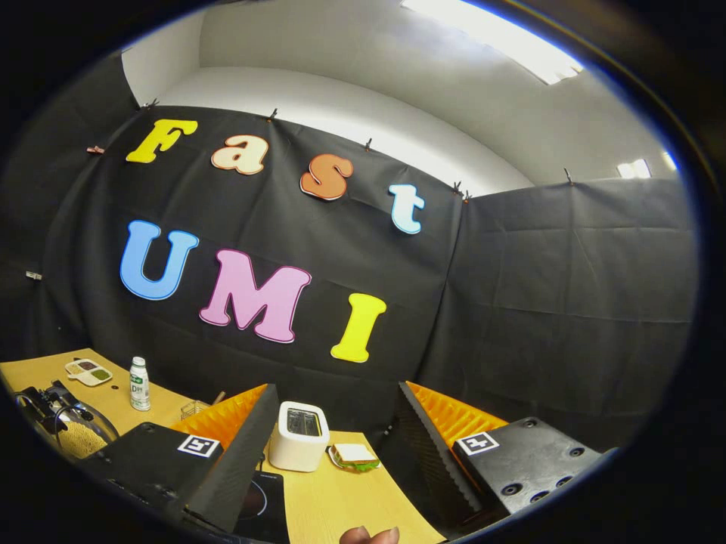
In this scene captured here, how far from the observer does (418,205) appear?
1164 millimetres

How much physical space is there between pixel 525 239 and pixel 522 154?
148.0cm

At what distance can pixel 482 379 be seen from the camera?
822 millimetres

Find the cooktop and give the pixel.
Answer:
[264, 502]

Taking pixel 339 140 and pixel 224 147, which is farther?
pixel 339 140

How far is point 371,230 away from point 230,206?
24.28 inches

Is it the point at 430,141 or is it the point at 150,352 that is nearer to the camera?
the point at 150,352

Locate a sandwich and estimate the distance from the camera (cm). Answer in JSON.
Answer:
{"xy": [351, 455], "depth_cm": 46.4}

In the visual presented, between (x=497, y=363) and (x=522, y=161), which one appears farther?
(x=522, y=161)

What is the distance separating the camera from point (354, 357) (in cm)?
93.6

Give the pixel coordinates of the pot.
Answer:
[71, 434]

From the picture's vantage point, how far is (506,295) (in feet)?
3.03

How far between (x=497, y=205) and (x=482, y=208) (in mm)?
91

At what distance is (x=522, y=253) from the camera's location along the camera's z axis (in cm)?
93.6

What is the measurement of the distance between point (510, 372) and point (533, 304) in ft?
1.05

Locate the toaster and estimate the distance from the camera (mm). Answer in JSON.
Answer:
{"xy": [298, 434], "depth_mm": 410}

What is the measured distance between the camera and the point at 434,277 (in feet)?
3.72

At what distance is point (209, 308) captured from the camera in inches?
29.93

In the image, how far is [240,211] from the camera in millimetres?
863

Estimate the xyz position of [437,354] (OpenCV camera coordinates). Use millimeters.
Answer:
(349, 424, 1016)

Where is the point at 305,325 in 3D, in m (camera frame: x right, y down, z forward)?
(-0.219, 0.232, 0.886)
